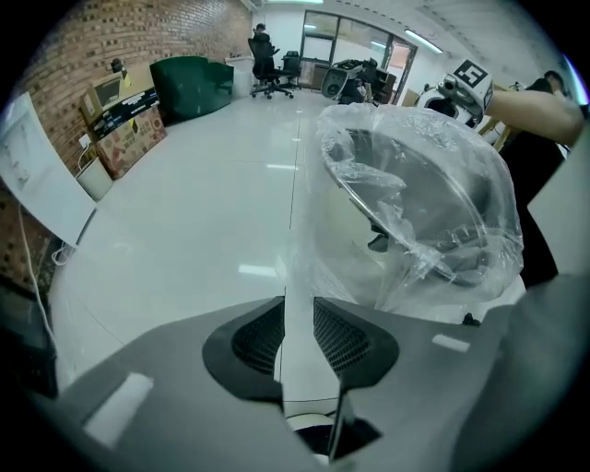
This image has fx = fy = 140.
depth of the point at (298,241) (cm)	40.5
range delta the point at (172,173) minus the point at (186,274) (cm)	21.2
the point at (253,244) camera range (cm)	38.6
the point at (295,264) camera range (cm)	36.9
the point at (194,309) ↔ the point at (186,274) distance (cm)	9.9
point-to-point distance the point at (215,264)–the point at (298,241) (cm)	24.2
